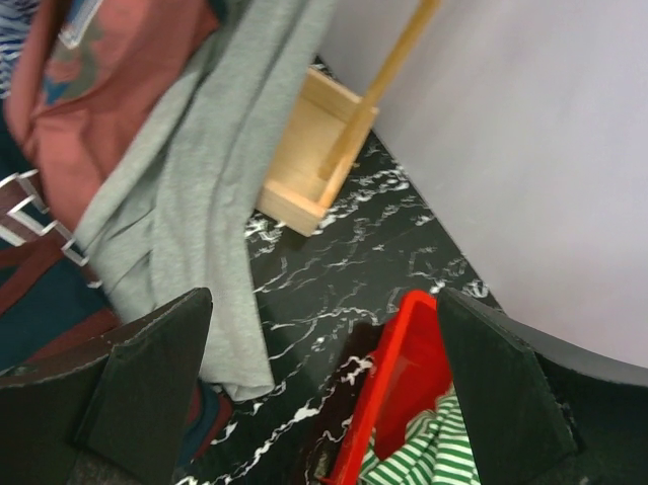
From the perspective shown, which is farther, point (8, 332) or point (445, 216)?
point (445, 216)

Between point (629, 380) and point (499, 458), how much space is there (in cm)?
4.7

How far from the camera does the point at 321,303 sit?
49.9 cm

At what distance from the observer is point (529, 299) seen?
1.829 ft

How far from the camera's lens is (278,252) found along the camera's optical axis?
1.665 ft

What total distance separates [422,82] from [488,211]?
0.204m

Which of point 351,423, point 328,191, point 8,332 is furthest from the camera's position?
point 328,191

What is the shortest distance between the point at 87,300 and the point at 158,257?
0.090 m

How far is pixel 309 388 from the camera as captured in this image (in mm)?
447

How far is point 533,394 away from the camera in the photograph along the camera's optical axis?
0.263 ft

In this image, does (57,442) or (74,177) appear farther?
(74,177)

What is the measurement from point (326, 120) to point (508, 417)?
0.587 m

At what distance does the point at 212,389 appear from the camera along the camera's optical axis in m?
0.378

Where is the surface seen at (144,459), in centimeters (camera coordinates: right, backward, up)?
(-4.3, -9.5, -5.2)

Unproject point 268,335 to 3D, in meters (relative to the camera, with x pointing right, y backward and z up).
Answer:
(-0.064, -0.457, -0.107)

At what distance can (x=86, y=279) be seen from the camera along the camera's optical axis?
333 millimetres

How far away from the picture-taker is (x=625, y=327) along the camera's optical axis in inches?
18.40

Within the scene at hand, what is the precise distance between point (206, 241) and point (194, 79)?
0.170m

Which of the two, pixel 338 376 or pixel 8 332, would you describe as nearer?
pixel 8 332

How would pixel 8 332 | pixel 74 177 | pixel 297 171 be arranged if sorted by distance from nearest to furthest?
pixel 8 332
pixel 74 177
pixel 297 171

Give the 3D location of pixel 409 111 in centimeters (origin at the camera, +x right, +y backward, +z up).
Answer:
(12.8, -59.6, 19.6)

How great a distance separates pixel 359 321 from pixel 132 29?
0.385 metres

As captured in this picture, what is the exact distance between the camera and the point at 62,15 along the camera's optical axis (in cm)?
34.2
